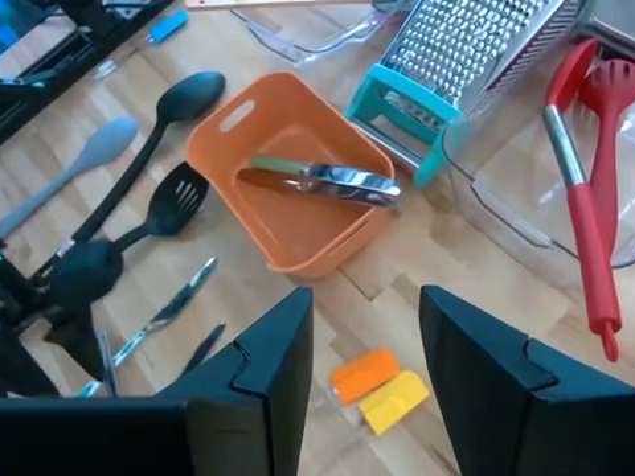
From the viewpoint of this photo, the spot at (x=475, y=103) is 38.1 cm away.
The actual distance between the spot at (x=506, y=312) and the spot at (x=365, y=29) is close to 38.9 cm.
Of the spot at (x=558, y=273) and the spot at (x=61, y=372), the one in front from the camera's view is the spot at (x=558, y=273).
